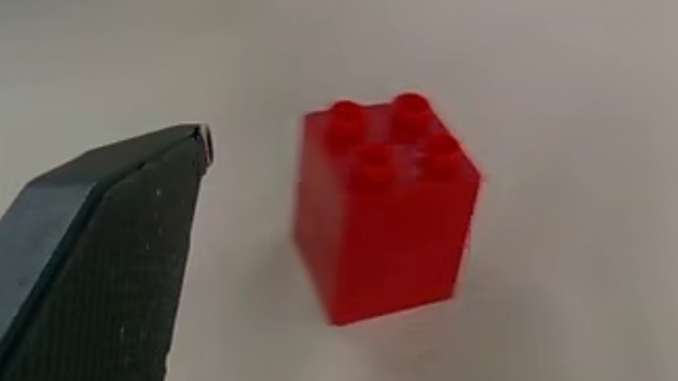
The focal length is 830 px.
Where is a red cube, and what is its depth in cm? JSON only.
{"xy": [390, 185], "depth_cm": 16.8}
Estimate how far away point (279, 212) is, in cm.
20.6
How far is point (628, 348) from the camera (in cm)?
18.7
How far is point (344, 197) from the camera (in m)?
0.166
